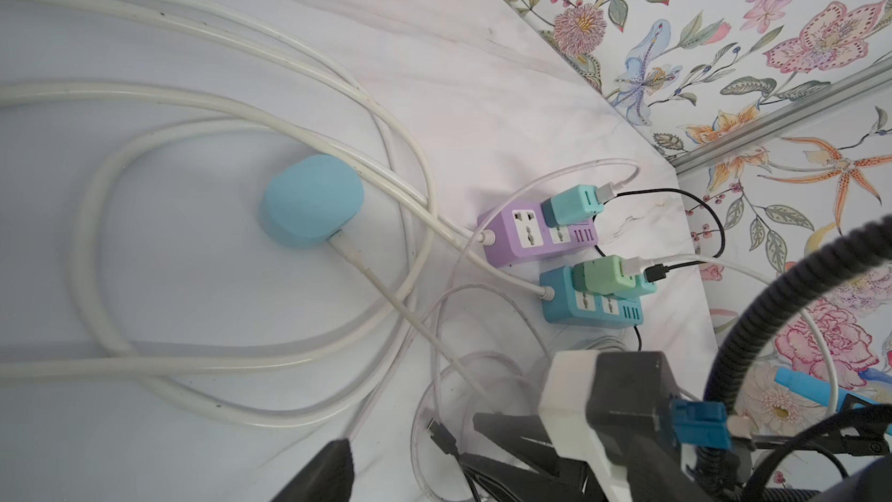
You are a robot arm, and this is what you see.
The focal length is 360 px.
<question>Gripper needs to face the teal charger at 312,199. What's the shift across and up/down?</question>
<answer>Left 101 mm, up 24 mm.</answer>
<question>How far to the left or right of where the gripper is pointing is the purple power strip at 527,241?</question>
<answer>Right 31 mm.</answer>
<question>Distance from the end of the fingers to the blue power strip at 577,308, please.</question>
<answer>About 268 mm.</answer>
